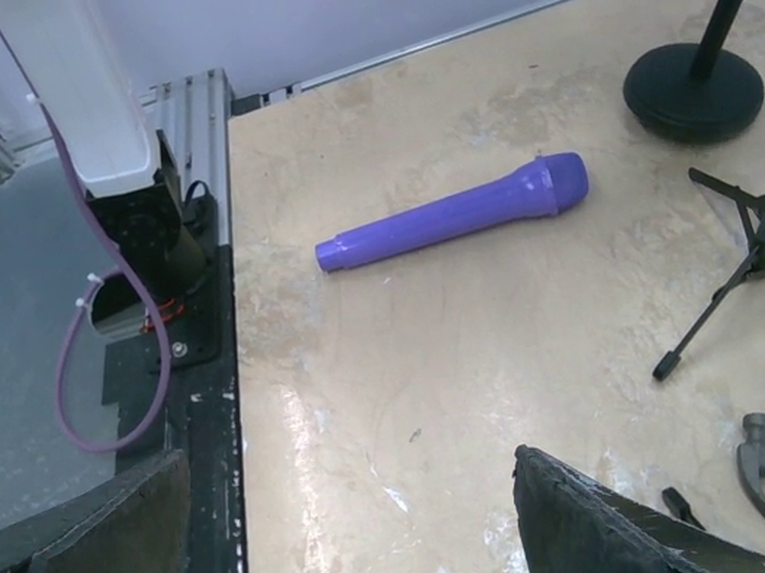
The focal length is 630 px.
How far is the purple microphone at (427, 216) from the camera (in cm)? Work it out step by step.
Actual size ≈ 23.0 cm
Endpoints: (316, 246), (586, 175)
Size in the image = √((586 - 316)² + (246 - 175)²) = 279 px
Distance = focal length · actual size / size in the image = 630 · 23.0 / 279 = 51.9 cm
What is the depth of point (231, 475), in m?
0.500
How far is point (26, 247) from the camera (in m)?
0.702
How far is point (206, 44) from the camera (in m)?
0.734
